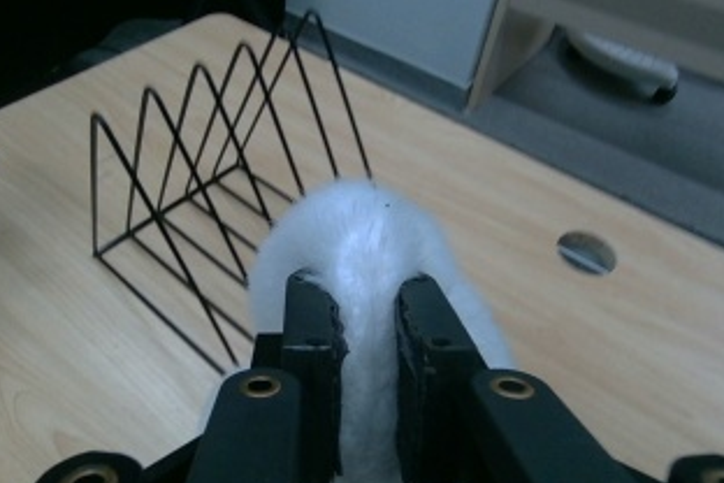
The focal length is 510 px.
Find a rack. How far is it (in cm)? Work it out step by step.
Position in the image: (214, 172)
Edge pixels: (107, 267), (363, 146)
Apparent span = sqrt((363 - 107)^2 + (267 - 146)^2) = 283 px
Actual span ≈ 26.9 cm
Depth = focal length * actual span / apparent span = 510 * 26.9 / 283 = 48.5 cm
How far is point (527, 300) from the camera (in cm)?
39.6
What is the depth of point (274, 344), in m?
0.089
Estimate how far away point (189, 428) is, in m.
0.326
